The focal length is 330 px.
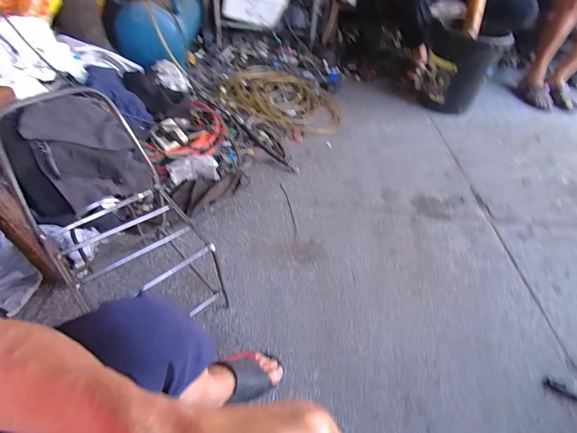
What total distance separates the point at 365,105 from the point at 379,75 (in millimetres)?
357

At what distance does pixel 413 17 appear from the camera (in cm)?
159.0

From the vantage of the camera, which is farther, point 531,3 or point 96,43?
point 531,3

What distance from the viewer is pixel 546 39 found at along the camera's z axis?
1.594 meters

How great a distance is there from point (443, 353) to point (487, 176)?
0.750 meters

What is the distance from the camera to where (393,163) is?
1.220 m

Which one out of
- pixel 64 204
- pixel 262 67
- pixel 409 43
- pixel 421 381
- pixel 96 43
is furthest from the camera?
pixel 409 43

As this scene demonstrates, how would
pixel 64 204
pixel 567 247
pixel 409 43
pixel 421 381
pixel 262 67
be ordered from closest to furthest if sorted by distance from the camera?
pixel 421 381
pixel 64 204
pixel 567 247
pixel 262 67
pixel 409 43

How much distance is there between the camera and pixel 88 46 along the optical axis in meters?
1.140

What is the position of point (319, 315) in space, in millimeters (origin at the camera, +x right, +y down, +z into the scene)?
(76, 238, 802)

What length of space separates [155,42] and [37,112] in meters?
0.647

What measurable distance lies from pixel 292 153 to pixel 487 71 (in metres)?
0.903

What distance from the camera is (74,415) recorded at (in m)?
0.196

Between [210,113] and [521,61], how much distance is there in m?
1.768

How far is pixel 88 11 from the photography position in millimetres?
1132

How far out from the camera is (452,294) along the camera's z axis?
865mm

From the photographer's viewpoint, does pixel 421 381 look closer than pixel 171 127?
Yes

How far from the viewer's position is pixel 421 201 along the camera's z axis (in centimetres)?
108.6

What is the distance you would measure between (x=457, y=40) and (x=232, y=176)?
3.569 feet

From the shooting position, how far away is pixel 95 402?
187mm

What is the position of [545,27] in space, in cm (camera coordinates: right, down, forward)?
(123.4, -90.5, 157.9)

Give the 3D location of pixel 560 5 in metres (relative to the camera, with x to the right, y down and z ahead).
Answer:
(1.243, -0.963, 1.501)

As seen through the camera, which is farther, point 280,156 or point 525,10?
point 525,10
